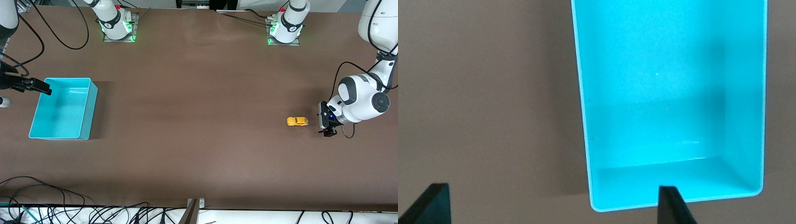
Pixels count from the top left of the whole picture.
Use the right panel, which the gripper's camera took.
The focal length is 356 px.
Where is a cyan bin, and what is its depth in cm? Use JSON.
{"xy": [581, 82], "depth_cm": 47.0}
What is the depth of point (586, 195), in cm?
58.7
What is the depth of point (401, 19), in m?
0.524
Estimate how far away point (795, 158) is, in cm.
58.5
